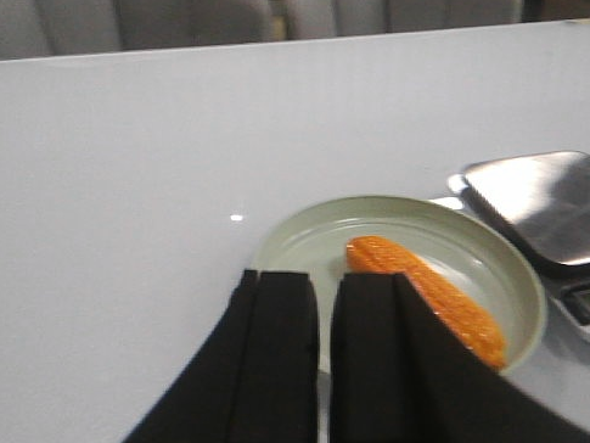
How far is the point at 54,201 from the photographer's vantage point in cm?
54.1

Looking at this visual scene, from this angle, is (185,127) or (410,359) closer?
(410,359)

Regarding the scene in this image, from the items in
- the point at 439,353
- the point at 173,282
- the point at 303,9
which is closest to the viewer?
the point at 439,353

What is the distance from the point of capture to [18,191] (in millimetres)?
554

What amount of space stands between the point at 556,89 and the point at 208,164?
0.468 meters

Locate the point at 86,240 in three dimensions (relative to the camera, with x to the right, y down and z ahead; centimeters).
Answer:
(-16.7, 1.4, 49.6)

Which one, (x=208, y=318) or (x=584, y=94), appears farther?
(x=584, y=94)

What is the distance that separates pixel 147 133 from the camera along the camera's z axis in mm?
646

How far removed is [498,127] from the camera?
66.3 centimetres

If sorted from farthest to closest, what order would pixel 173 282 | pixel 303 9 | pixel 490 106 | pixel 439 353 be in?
pixel 303 9
pixel 490 106
pixel 173 282
pixel 439 353

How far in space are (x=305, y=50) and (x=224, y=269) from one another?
19.46 inches

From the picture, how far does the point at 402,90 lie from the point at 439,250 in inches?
13.32

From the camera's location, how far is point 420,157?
0.605 metres

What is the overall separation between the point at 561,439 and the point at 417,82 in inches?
29.23

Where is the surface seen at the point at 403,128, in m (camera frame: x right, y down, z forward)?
(0.121, -0.104, 0.658)

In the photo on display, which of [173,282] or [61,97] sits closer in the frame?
[173,282]

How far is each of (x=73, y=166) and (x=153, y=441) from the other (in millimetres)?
559

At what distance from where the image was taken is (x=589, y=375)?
15.02 inches

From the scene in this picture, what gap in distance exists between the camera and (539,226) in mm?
442

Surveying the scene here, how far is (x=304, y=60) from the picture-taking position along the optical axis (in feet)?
2.717

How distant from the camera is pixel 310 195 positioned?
54.8 centimetres

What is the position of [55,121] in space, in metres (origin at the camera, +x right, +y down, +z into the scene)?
(-0.262, -0.111, 0.666)

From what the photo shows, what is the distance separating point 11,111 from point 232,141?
259 mm
